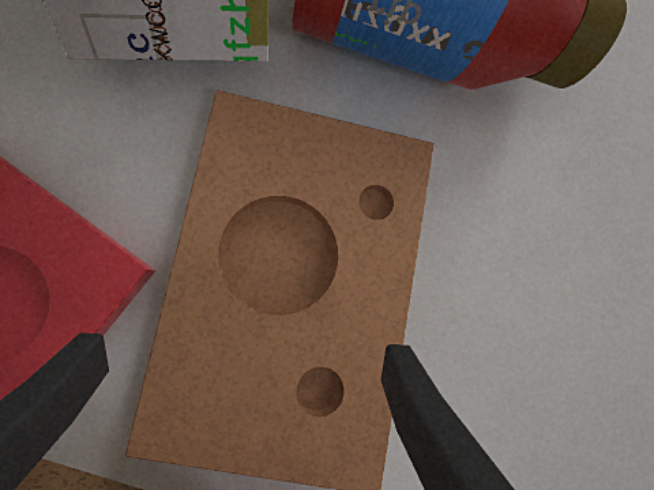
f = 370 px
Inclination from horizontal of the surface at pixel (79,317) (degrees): 0 deg
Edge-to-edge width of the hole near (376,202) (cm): 1.3 cm
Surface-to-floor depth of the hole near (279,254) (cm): 0.8 cm
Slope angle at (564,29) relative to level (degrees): 48 deg
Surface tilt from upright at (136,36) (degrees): 31 deg
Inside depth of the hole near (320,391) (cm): 0.6 cm
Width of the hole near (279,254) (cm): 4.0 cm
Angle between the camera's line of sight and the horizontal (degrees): 77 deg
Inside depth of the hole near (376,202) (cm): 0.6 cm
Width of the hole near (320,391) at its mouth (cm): 1.6 cm
